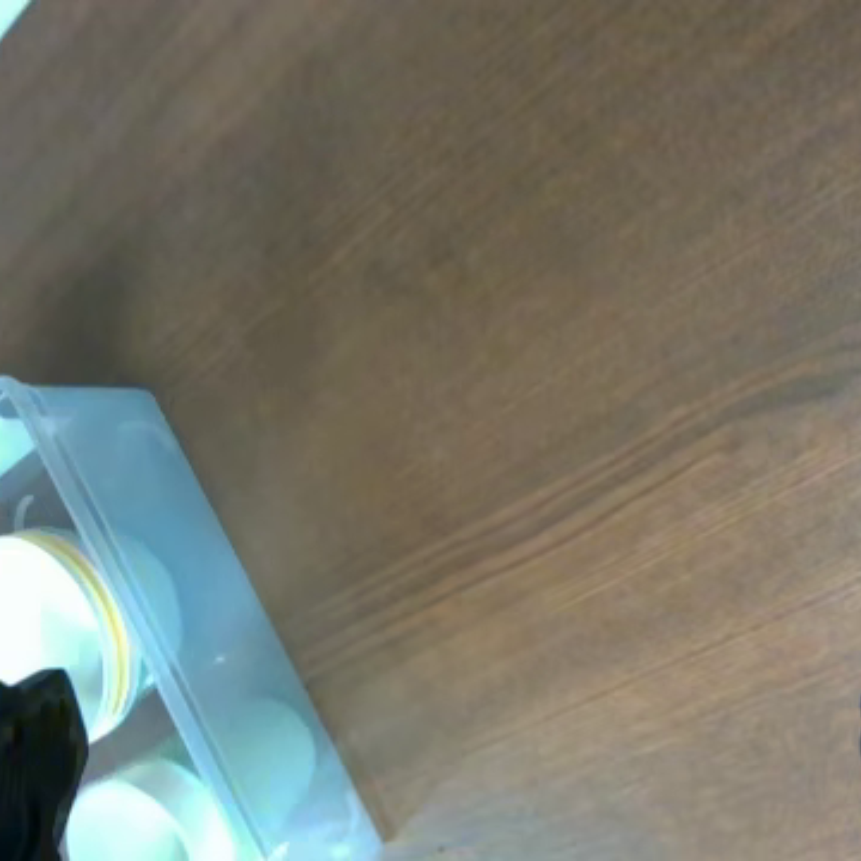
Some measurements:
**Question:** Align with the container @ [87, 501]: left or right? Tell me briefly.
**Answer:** Going by the photo, left.

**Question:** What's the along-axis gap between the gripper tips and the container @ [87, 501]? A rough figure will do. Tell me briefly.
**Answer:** About 23 centimetres.

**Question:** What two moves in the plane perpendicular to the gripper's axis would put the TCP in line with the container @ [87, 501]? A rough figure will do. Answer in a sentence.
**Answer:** It's 17 centimetres left and 11 centimetres down in the gripper's frame.

